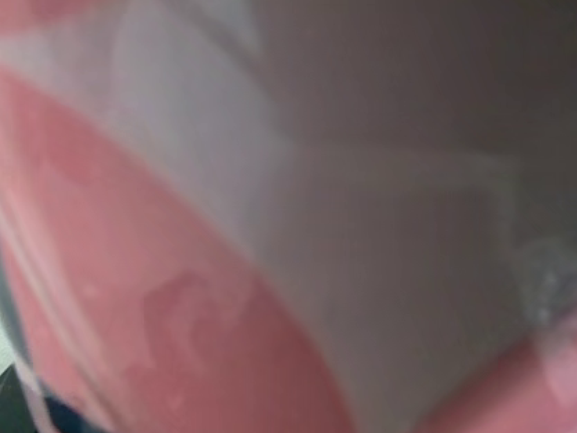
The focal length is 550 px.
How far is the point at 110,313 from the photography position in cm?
5.4

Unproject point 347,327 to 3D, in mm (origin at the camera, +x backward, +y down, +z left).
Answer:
(-59, 12, -6)

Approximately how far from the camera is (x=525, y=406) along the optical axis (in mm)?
59

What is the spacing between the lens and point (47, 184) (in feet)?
0.190

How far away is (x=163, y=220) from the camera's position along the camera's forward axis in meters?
0.056

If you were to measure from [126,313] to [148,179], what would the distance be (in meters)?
0.015

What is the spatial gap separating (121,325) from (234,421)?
15 mm

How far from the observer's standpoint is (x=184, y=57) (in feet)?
0.224

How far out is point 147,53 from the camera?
69 mm

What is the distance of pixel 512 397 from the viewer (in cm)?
5.9

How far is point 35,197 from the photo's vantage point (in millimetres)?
59

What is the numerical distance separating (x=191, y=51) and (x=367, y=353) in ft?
0.138

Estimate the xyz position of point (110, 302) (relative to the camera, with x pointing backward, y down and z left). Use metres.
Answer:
(-0.054, 0.009, 0.018)

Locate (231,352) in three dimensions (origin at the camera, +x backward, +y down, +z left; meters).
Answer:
(-0.051, 0.013, 0.005)

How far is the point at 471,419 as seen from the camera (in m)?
0.055
